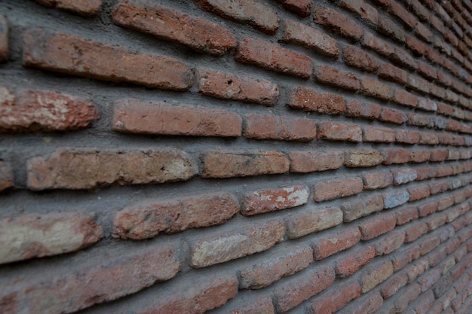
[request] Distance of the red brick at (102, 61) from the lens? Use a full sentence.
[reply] The picture puts the red brick at (102, 61) at a depth of 330 mm.
